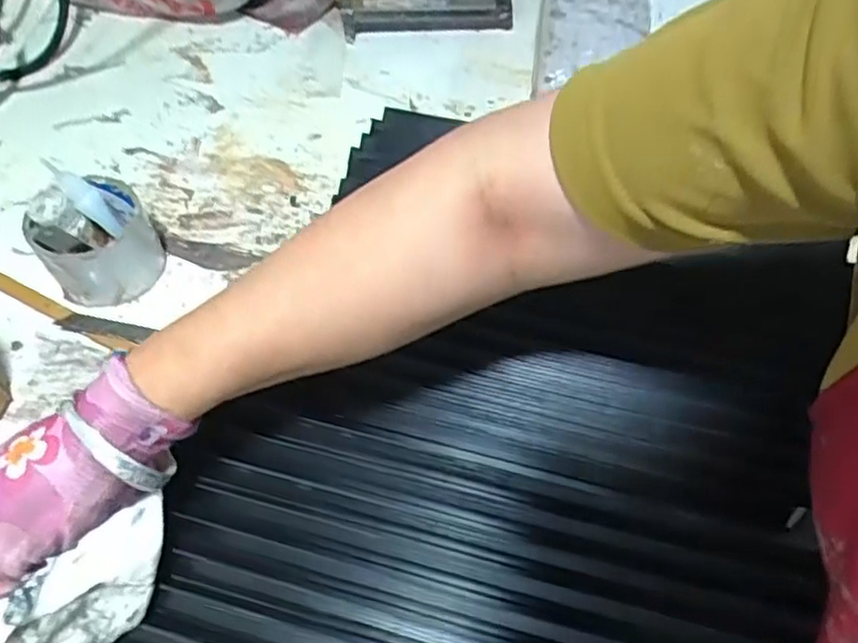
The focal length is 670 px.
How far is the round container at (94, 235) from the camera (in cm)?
50.5
